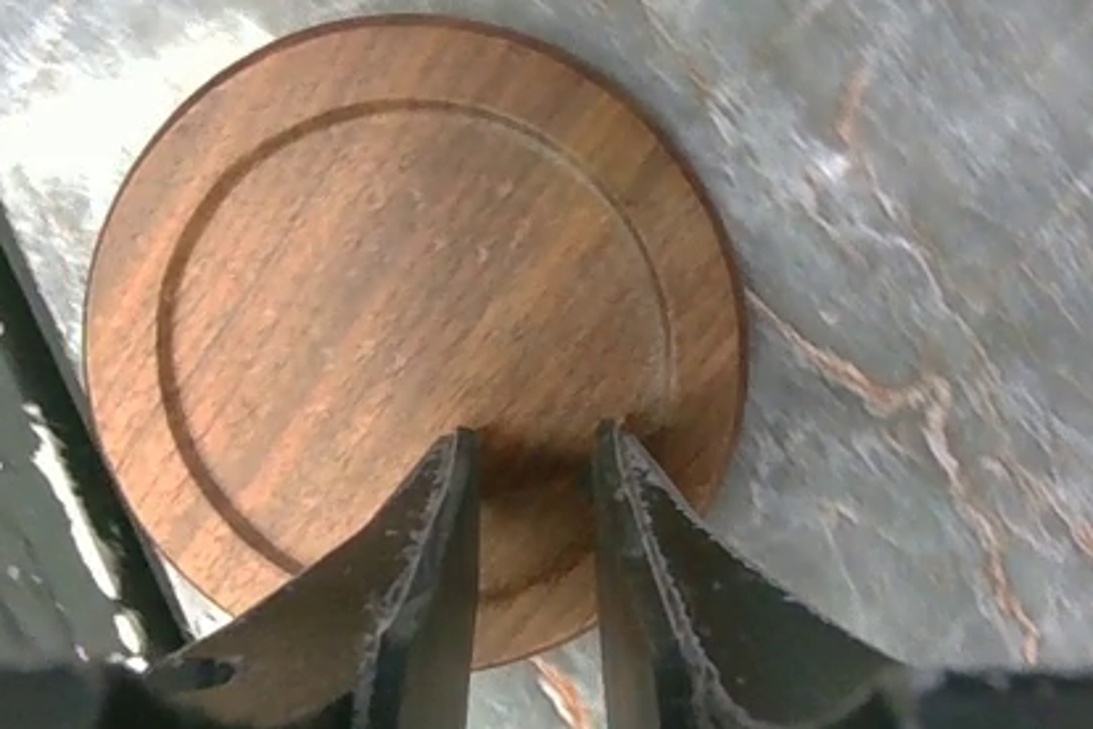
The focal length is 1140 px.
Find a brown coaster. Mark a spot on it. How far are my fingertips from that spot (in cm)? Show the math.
Where the fingertips would meet: pixel (536, 458), depth ≈ 15.0 cm
Brown coaster: pixel (410, 252), depth ≈ 15.1 cm
Ahead = object depth - fingertip depth = 15.1 - 15.0 = 0.1 cm
Right of the fingertips ≈ -1.7 cm
Down from the fingertips ≈ -2.7 cm
Straight-line distance = √(ahead² + right² + down²) = √(0.1² + (-1.7)² + (-2.7)²) = 3.2 cm
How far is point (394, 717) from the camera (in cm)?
6.7
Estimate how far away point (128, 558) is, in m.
0.17
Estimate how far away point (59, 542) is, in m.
0.17
